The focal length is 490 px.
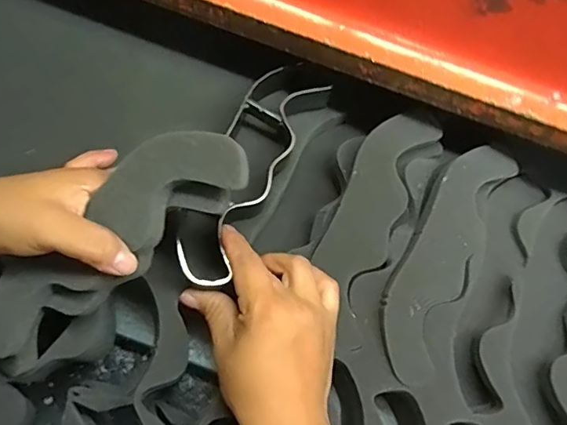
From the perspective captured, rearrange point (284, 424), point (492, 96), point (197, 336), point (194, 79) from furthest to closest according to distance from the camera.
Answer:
point (194, 79), point (197, 336), point (492, 96), point (284, 424)

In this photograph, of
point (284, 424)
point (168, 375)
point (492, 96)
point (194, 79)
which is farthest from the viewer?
point (194, 79)

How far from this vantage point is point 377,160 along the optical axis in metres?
0.395

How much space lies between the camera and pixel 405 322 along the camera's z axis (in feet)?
1.181

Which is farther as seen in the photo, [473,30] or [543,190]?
[543,190]

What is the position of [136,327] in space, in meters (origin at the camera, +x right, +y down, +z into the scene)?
(-0.121, 0.095, 0.401)

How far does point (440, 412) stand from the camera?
1.137 feet

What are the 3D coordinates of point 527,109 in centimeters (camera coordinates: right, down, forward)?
(17.7, -7.5, 36.2)

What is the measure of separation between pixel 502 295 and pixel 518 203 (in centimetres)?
8.1

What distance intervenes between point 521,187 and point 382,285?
16.1 cm

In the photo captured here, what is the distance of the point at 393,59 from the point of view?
14.28 inches

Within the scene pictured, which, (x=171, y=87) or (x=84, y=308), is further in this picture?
(x=171, y=87)

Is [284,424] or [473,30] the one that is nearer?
[284,424]

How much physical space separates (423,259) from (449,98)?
0.402 feet

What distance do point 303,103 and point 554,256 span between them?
0.244 meters

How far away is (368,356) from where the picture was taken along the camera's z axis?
355mm

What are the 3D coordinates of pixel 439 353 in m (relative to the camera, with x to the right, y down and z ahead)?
(0.113, 0.102, 0.360)

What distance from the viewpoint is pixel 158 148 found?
0.292 m

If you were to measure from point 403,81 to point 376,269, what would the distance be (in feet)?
0.468

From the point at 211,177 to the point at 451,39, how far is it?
0.203 m

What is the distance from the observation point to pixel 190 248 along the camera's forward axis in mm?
374

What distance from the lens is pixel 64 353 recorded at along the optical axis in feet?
1.082

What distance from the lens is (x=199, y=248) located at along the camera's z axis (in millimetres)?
375
